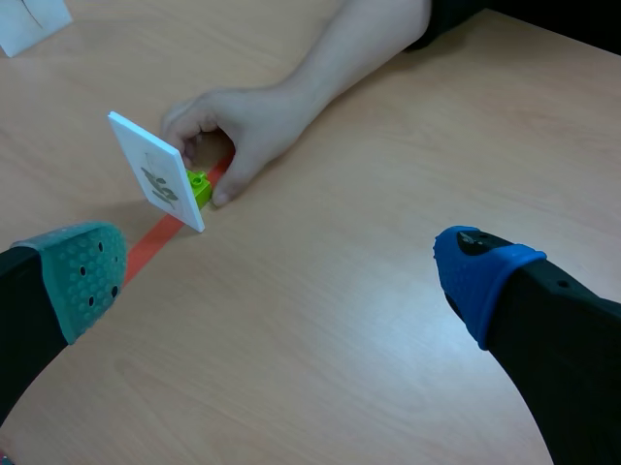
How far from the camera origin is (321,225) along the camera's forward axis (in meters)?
0.348

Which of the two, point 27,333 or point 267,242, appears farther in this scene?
point 267,242

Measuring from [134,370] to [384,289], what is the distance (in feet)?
0.669

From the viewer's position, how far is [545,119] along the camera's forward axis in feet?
1.433

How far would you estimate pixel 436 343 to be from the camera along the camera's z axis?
0.990ft

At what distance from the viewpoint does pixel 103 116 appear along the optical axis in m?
0.396

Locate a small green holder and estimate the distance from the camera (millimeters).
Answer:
(200, 184), 335 millimeters

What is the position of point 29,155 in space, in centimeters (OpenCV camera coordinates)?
(-28.0, -7.3, 36.5)

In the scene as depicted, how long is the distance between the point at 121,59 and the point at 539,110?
0.495 metres

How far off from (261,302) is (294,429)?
0.097m

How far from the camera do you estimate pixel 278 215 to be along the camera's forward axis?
350 millimetres

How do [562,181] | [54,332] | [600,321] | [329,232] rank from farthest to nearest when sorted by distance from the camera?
[562,181], [329,232], [54,332], [600,321]

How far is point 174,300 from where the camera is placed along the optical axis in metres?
0.304

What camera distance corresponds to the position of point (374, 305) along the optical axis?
31.4 centimetres

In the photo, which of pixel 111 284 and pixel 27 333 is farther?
pixel 111 284

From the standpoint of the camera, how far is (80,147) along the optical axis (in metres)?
0.374

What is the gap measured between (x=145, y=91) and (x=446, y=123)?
1.108 feet

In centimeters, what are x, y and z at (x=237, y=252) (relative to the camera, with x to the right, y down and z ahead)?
(-6.8, 1.9, 32.9)
